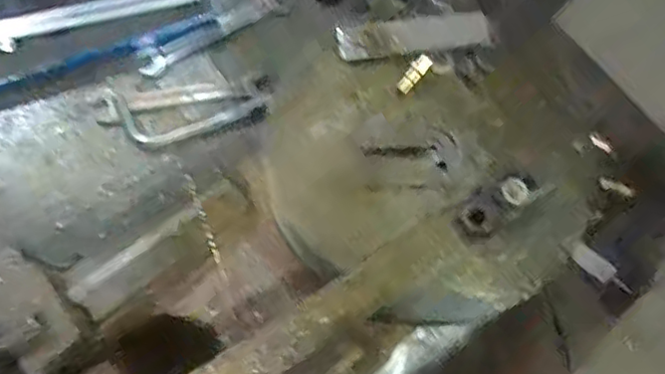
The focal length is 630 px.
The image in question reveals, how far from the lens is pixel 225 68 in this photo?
0.541 meters

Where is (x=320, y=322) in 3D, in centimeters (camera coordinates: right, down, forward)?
(-0.6, 6.9, 32.2)

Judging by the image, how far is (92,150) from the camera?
51.4 cm

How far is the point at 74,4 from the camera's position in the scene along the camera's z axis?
532 mm

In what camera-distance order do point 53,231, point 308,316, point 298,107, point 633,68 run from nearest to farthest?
point 308,316 < point 298,107 < point 53,231 < point 633,68

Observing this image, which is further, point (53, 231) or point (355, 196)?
point (53, 231)

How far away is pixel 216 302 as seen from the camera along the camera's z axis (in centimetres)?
37.3

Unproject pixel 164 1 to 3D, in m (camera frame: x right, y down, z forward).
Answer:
(-0.140, -0.155, 0.533)

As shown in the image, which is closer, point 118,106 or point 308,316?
point 308,316

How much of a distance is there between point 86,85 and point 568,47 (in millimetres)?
396

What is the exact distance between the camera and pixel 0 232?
0.487 meters

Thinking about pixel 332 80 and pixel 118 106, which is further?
pixel 118 106

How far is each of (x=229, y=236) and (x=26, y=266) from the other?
0.372 feet

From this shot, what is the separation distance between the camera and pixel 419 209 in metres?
0.349

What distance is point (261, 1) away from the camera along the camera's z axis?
55.2 cm

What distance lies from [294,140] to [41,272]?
0.153m

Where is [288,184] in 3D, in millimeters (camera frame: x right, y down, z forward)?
(-24, -1, 351)

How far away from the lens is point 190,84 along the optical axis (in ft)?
1.752

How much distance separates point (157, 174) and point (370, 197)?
0.225 metres

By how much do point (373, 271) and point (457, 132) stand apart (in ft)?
0.312

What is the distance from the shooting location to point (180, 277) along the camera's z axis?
14.78 inches

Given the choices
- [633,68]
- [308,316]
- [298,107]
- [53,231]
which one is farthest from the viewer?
[633,68]
